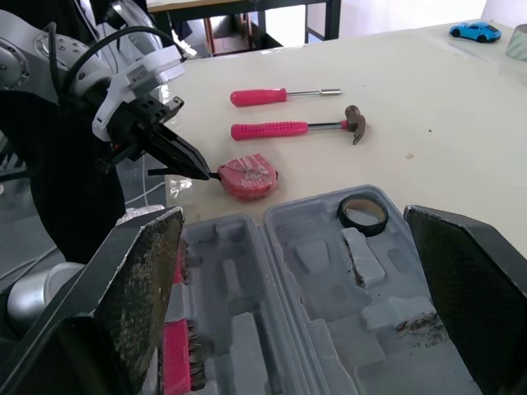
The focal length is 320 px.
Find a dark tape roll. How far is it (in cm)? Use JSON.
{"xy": [356, 202], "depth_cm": 30.3}
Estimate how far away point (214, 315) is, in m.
0.232
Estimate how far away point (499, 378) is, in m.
0.062
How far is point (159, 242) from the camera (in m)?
0.079
